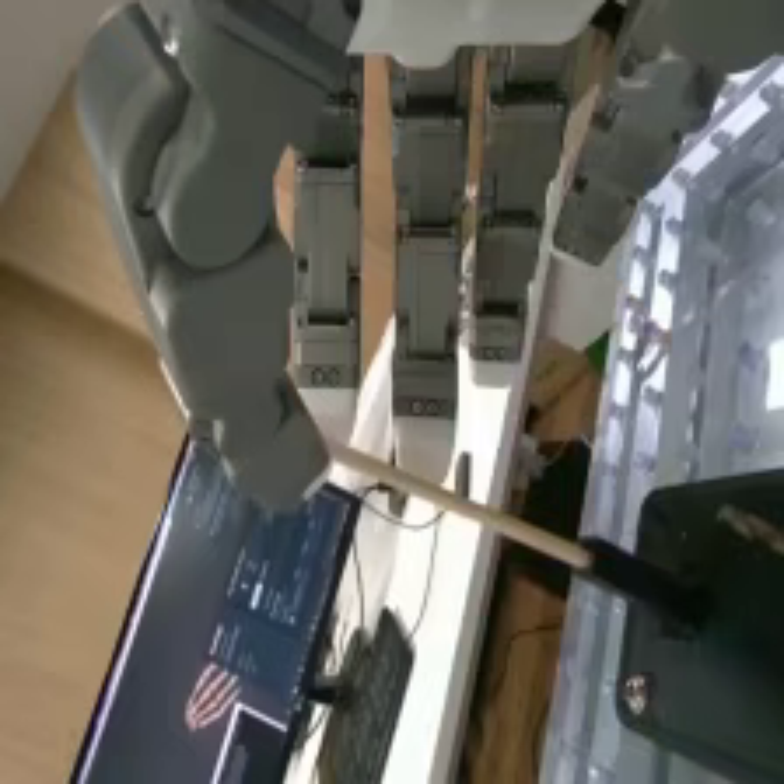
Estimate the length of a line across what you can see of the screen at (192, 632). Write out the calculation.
Actual size ~ 32.9 cm
Opposite edges: (127, 610), (313, 673)
Size in pixels = sqrt((313 - 127)**2 + (673 - 610)**2) = 196 px
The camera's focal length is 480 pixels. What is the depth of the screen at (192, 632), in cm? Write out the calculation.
Depth = focal length * actual size / size in pixels = 480 * 32.9 / 196 = 80.6 cm
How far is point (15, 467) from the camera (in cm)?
237.7
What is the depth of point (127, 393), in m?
2.51
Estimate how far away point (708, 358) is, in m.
0.21
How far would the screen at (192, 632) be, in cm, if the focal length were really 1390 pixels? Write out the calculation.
Depth = focal length * actual size / size in pixels = 1390 * 32.9 / 196 = 233.3 cm
